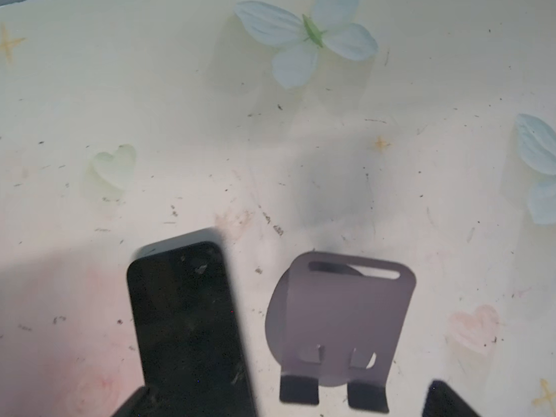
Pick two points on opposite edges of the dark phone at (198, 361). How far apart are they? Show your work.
Real span ≈ 7.1 cm
Opposite edges: (143, 373), (242, 352)
Span in pixels = √((242 - 143)² + (373 - 352)²) = 101 px
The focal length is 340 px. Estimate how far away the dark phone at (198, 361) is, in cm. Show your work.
Depth = focal length × real span / span in pixels = 340 × 7.1 / 101 = 23.9 cm
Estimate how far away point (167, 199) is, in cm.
26.4
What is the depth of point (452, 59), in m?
0.282
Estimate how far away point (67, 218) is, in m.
0.261
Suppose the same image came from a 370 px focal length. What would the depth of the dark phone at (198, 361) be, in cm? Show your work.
Depth = focal length × real span / span in pixels = 370 × 7.1 / 101 = 26.0 cm
